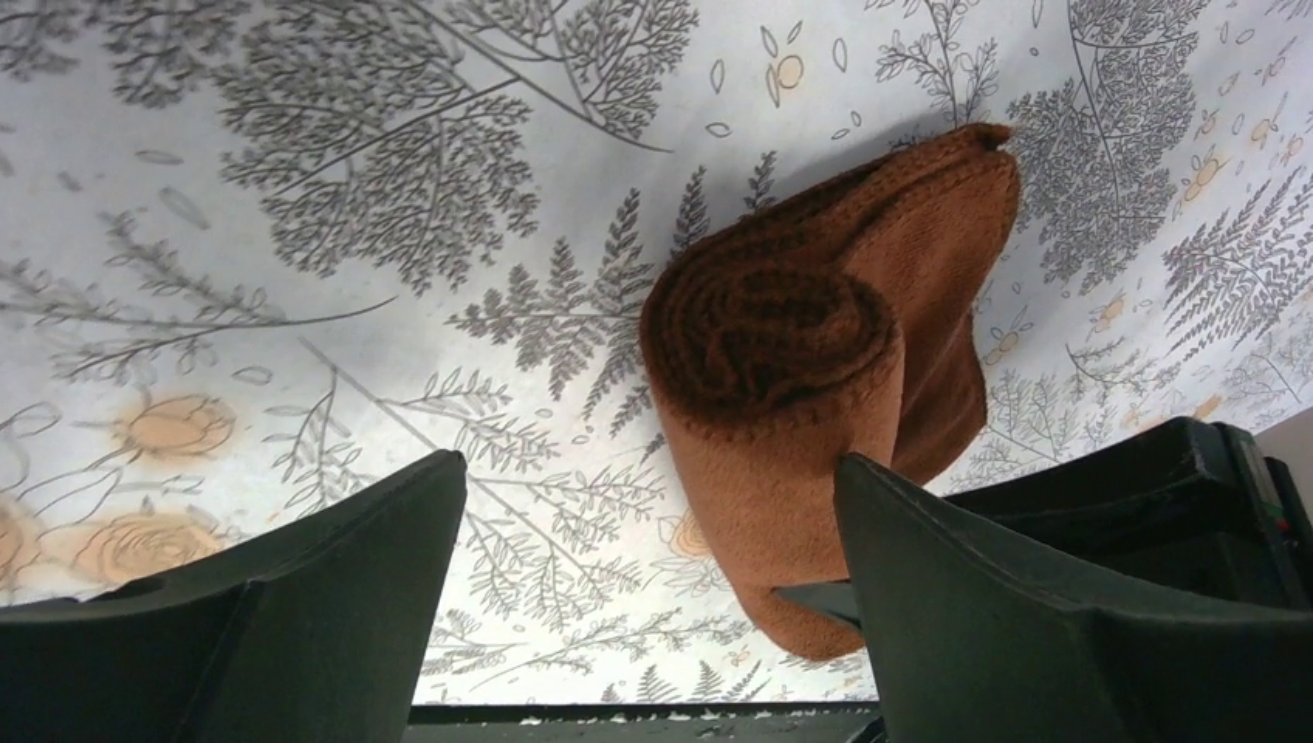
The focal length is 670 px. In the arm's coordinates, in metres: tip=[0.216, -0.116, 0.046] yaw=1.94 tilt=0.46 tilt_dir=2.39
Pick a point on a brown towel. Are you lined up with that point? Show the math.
Brown towel: pixel (809, 349)
Spot straight below the gripper: (582, 355)
Error right in the image ≈ 0.040 m
Error up in the image ≈ 0.020 m
Image right, in the arm's axes = (cos(yaw), sin(yaw)) = (cos(1.94), sin(1.94)) = (-0.361, 0.933)
Image up, in the arm's axes = (-sin(yaw), cos(yaw)) = (-0.933, -0.361)
Move = error right × image right + error up × image up = 0.040 × (-0.361, 0.933) + 0.020 × (-0.933, -0.361) = (-0.033, 0.030) m
Goal = tip + move = (0.216, -0.116) + (-0.033, 0.030) = (0.183, -0.086) m
Distance to move = √((-0.033)² + 0.030²) = 0.045 m
Lined up (within 0.02 m)? 0.045 ≥ 0.02, so no
